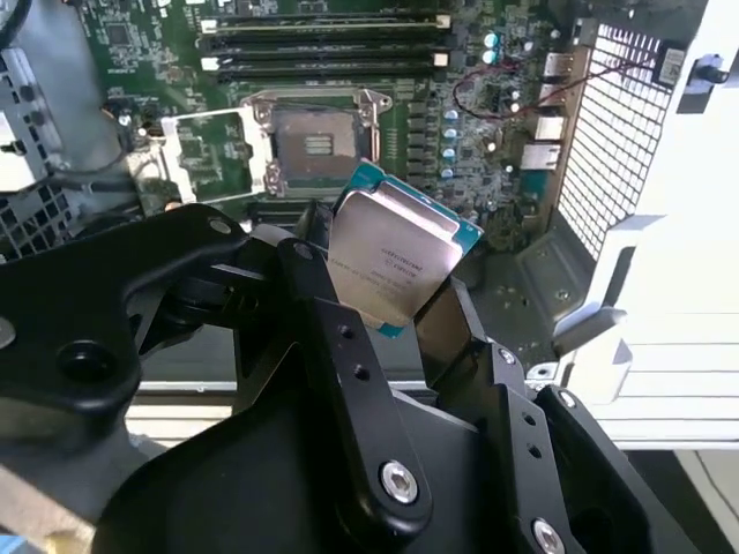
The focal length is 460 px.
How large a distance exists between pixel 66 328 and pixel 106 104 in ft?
1.00

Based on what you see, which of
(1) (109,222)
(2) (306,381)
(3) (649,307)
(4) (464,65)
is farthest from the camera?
(1) (109,222)

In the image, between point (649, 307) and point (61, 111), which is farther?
point (61, 111)

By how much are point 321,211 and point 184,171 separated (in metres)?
0.21

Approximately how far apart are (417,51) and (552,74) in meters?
0.09

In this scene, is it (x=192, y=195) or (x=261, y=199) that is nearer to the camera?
(x=192, y=195)

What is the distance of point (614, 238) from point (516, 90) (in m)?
0.13

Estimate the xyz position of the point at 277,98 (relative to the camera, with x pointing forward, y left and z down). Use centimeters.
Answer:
(30.4, 6.1, -11.9)

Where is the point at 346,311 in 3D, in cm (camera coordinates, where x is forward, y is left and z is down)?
(9.4, 0.4, 0.7)

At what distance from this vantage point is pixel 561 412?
0.11 m

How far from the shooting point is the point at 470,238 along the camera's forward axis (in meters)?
0.14

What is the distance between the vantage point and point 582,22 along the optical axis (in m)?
0.26

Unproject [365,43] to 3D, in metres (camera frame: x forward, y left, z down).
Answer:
(0.285, 0.002, -0.146)

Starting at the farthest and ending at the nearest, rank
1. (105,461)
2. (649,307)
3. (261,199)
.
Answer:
1. (261,199)
2. (649,307)
3. (105,461)

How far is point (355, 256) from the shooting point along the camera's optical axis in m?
0.14

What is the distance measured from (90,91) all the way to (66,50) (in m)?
0.03

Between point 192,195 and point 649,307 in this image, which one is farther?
point 192,195

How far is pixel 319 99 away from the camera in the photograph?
30.5 cm

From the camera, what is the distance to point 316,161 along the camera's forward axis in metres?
0.33

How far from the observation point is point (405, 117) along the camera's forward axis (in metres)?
0.31

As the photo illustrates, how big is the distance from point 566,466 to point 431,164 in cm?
25.9

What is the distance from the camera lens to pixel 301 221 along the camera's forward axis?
139 millimetres

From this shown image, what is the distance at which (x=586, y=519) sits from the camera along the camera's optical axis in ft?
0.31
